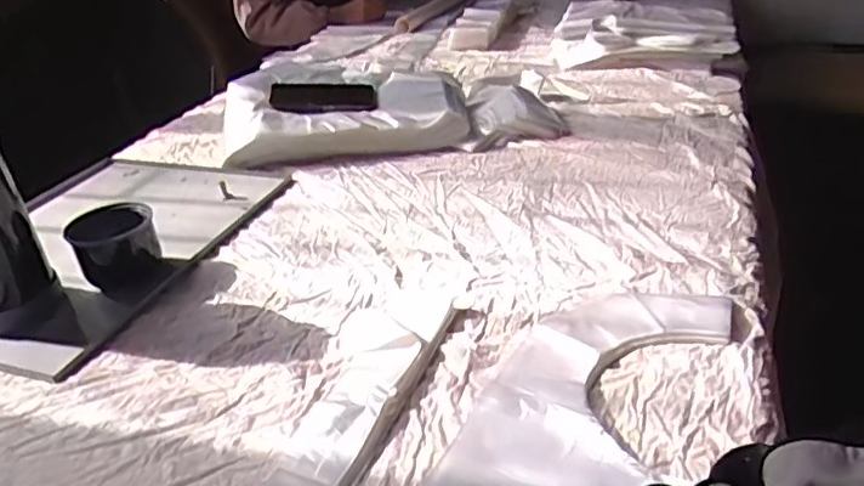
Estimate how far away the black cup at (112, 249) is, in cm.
77.7
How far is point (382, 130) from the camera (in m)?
1.060
